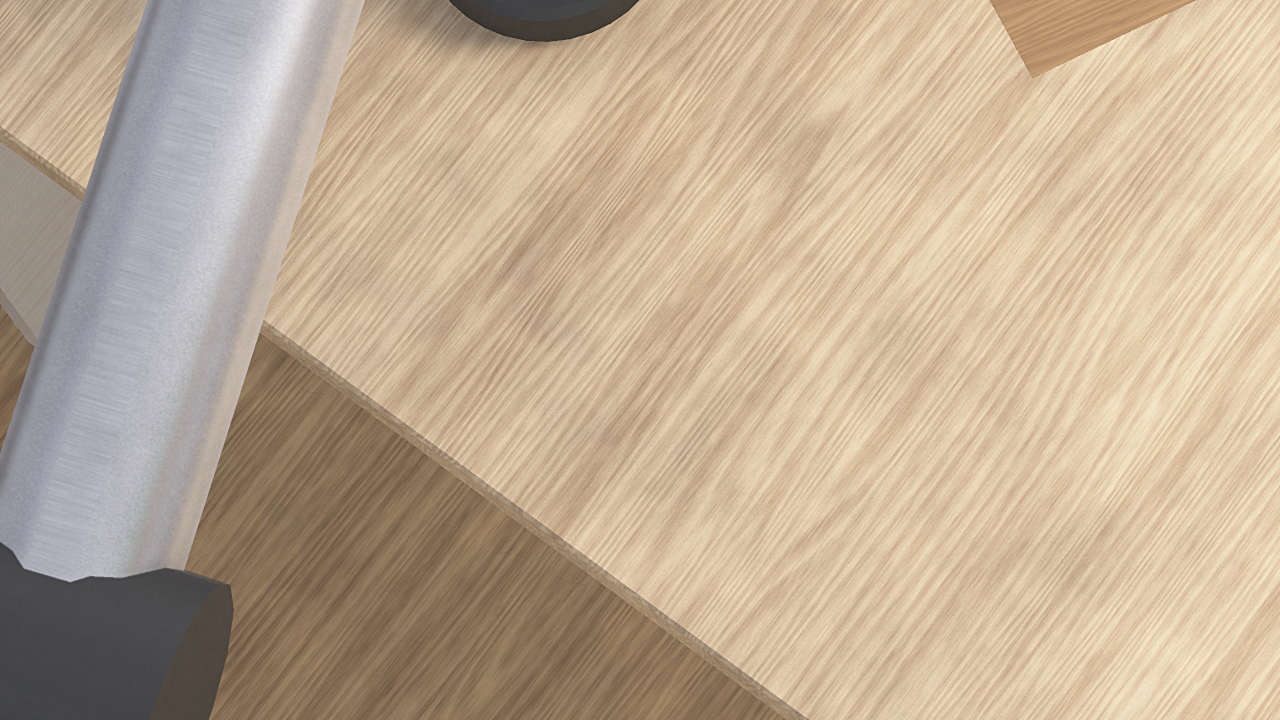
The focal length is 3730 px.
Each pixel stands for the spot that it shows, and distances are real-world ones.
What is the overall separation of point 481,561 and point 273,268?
3.574 feet

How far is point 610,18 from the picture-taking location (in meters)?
1.676

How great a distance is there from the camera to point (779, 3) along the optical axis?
168.6 centimetres

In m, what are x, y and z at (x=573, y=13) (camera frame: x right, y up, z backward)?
(-0.030, 0.154, -1.655)

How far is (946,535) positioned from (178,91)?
0.559 m

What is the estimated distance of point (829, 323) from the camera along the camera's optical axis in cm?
164.6

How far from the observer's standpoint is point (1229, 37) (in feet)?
5.492

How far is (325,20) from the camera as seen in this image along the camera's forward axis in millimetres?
1176

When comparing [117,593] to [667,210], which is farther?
[667,210]

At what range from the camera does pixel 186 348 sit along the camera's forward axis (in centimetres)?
115.4

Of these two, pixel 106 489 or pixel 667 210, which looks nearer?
pixel 106 489

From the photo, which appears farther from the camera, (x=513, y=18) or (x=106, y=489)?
(x=513, y=18)

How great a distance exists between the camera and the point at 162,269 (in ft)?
3.782

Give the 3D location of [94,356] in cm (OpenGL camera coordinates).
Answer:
(-16.8, 0.1, -115.0)

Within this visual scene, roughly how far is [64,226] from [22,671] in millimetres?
1072

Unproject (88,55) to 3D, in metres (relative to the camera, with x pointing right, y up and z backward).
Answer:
(-0.250, 0.138, -1.692)

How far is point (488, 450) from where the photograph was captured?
1637mm

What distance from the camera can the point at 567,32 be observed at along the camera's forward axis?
5.487ft

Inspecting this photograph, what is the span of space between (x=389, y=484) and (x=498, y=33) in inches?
25.08

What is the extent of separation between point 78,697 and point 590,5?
1.995 ft
